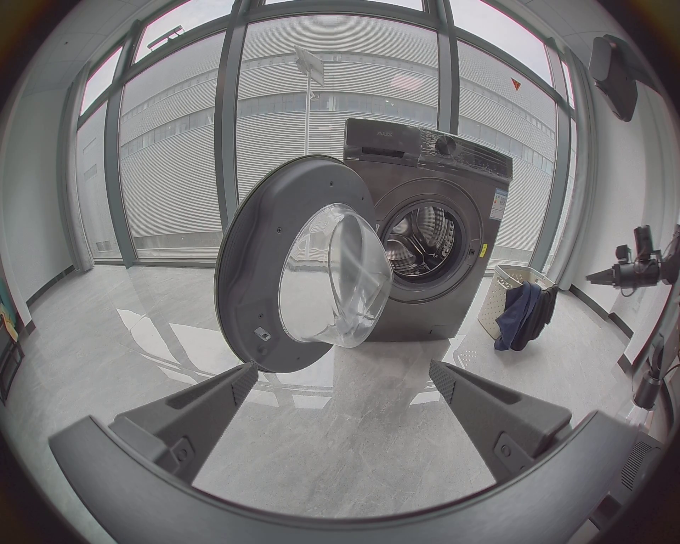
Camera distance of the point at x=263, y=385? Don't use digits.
Fifty-eight centimetres
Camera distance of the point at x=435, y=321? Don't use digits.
Seventy-four centimetres
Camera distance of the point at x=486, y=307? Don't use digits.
Eighty-seven centimetres
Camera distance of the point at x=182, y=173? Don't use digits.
One hundred six centimetres
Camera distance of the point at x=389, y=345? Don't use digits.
Seventy-nine centimetres
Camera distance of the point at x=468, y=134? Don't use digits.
Ninety-nine centimetres
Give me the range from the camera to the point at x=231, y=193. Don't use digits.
One hundred twelve centimetres
